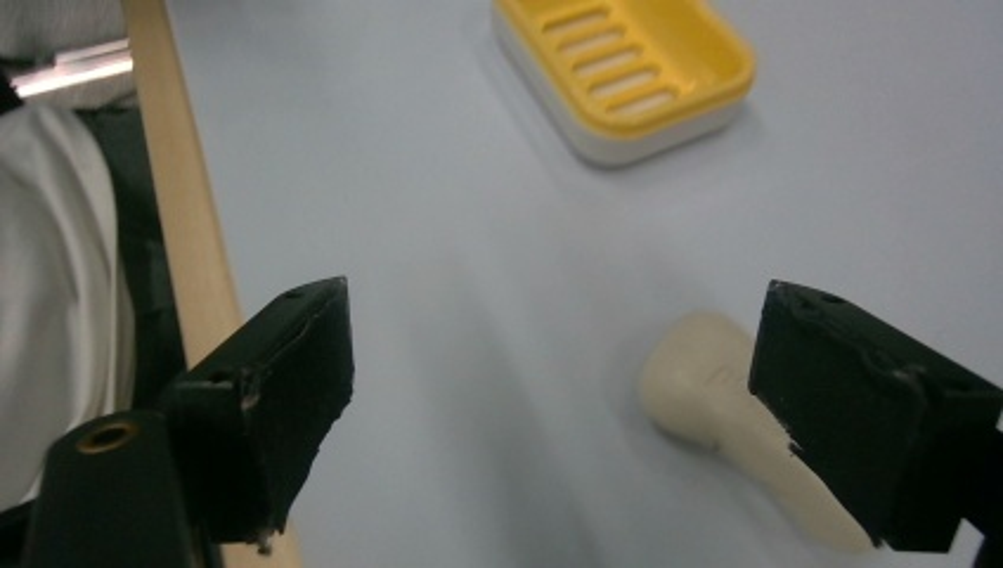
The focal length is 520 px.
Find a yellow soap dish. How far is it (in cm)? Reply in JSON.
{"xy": [635, 65], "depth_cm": 27.4}
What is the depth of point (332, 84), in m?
0.283
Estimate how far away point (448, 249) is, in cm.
23.7
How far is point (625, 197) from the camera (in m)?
0.250
